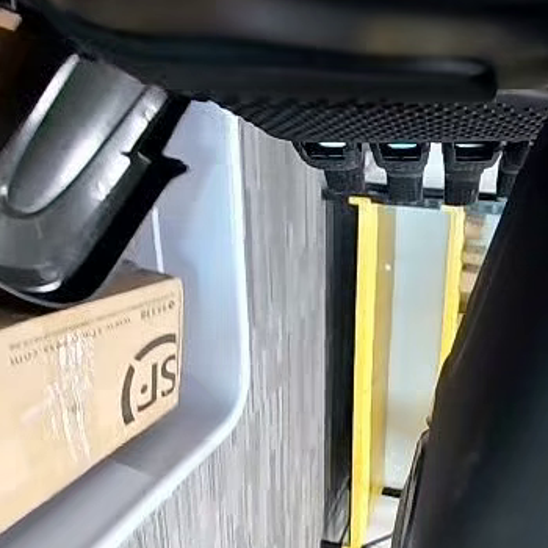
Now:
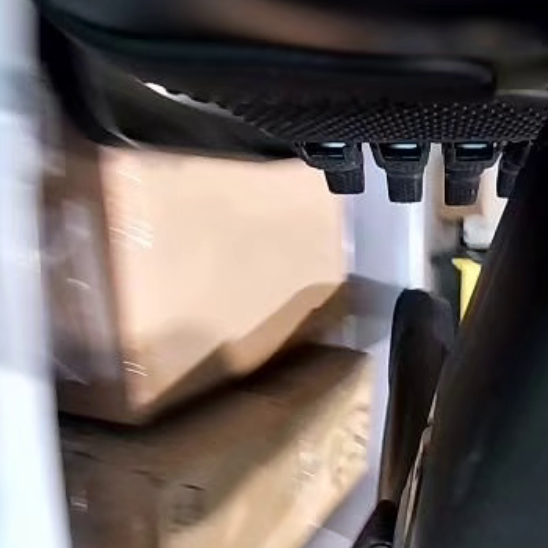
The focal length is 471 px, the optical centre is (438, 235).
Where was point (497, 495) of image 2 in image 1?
on the gripper
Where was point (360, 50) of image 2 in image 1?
on the gripper
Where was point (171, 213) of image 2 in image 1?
out of view
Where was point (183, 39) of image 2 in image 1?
on the gripper
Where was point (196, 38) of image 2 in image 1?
on the gripper
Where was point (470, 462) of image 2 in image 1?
on the gripper
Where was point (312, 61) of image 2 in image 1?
on the gripper
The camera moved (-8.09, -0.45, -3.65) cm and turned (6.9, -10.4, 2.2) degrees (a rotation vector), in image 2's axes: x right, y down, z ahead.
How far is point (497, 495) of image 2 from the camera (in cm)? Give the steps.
In image 1: it moves with the camera, so can't triangulate
Estimated depth ≈ 8.3 cm
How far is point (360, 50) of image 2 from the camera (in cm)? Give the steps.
In image 1: it moves with the camera, so can't triangulate
Estimated depth ≈ 5.7 cm
